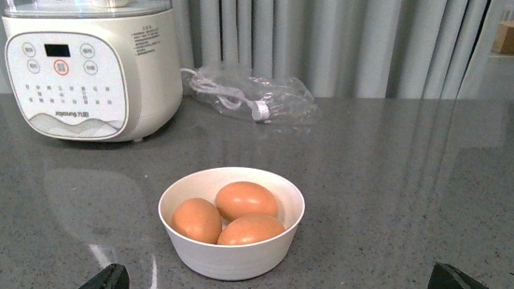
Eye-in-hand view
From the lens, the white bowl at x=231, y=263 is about 10.7 inches away.
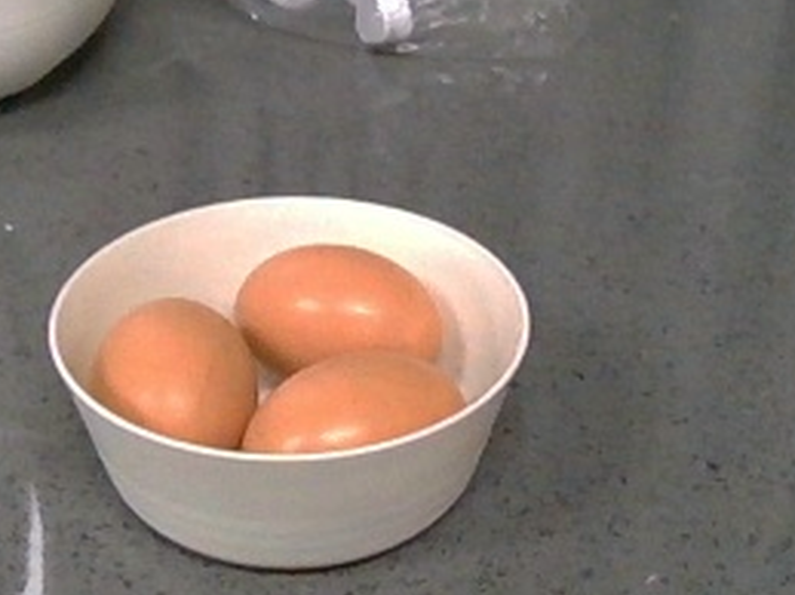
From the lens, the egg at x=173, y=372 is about 11.6 inches away.
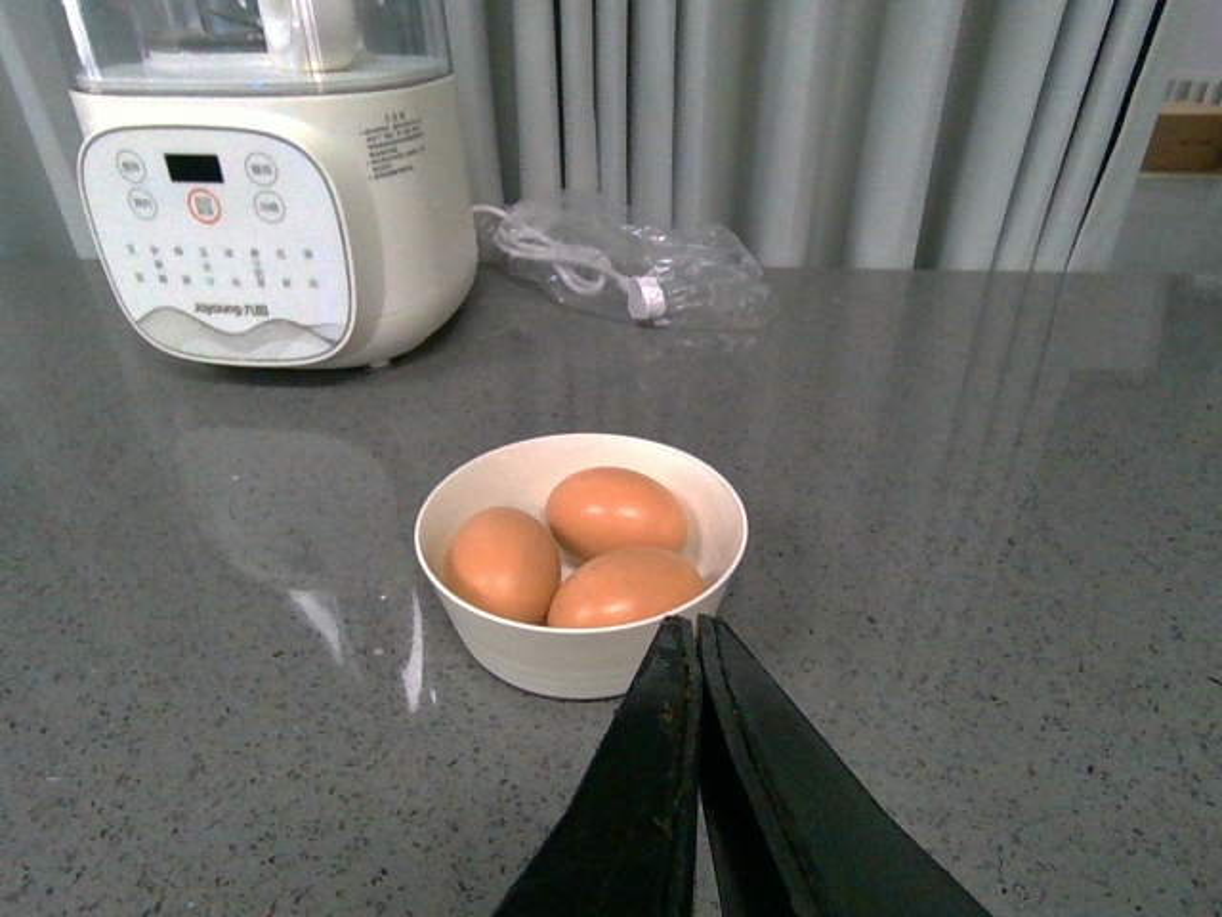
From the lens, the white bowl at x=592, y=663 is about 9.5 inches away.
